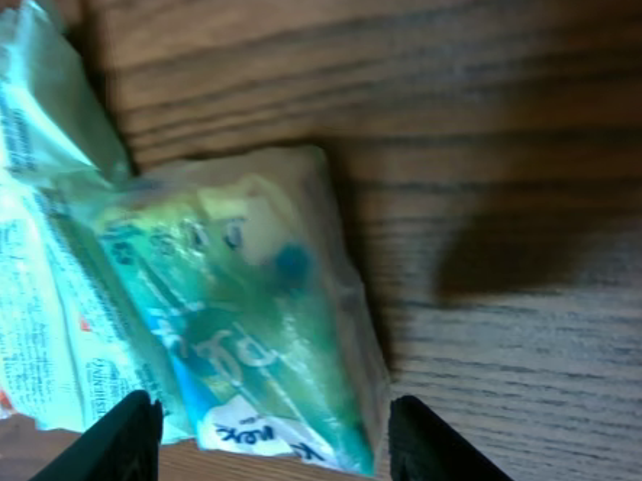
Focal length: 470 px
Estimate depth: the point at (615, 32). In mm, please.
Close to 77 mm.
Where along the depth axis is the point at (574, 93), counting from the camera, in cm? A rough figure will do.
Close to 8 cm.
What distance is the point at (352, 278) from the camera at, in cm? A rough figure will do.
The depth is 11 cm.
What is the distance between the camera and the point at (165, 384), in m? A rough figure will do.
Maybe 0.12 m.
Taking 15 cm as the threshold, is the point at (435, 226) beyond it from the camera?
no
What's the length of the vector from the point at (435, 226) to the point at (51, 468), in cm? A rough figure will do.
About 8 cm apart.
